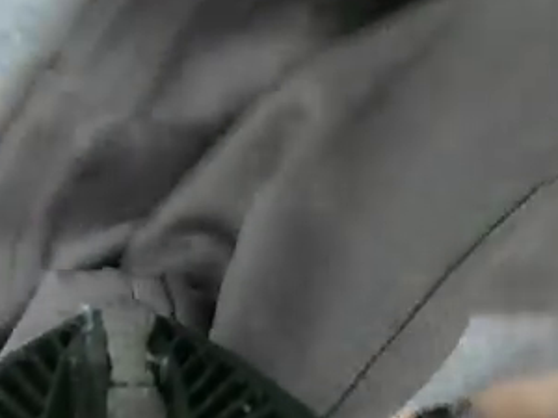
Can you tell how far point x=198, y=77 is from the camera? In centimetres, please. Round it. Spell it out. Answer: Fifteen centimetres.
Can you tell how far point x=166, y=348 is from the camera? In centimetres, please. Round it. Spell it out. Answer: Twelve centimetres.
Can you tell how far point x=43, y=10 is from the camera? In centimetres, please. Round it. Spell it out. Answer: Fifteen centimetres.
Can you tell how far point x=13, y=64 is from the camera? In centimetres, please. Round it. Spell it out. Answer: Fifteen centimetres.
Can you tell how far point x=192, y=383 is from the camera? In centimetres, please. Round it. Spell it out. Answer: Eleven centimetres.
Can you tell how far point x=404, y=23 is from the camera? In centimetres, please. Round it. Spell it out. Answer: Sixteen centimetres.
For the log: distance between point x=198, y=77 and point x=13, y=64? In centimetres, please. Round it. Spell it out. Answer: Four centimetres.
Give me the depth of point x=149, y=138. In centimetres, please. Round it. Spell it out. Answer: Sixteen centimetres.
